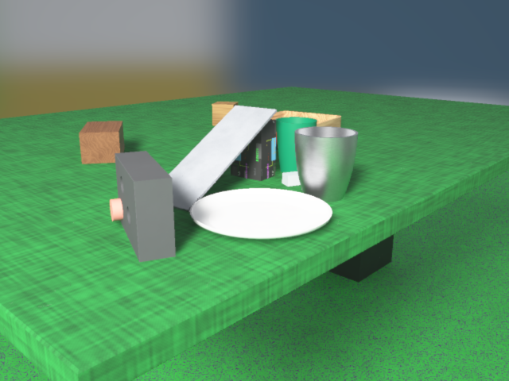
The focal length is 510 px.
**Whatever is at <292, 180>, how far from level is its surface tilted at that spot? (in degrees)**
90

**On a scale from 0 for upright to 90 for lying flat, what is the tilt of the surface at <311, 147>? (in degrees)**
3

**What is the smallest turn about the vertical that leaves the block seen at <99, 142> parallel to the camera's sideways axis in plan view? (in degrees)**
79

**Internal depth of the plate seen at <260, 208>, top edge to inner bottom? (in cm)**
1.1

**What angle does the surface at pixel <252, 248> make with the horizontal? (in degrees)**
0

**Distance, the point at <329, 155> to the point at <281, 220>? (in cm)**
10.7

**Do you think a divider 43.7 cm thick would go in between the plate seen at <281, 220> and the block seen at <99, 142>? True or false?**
False

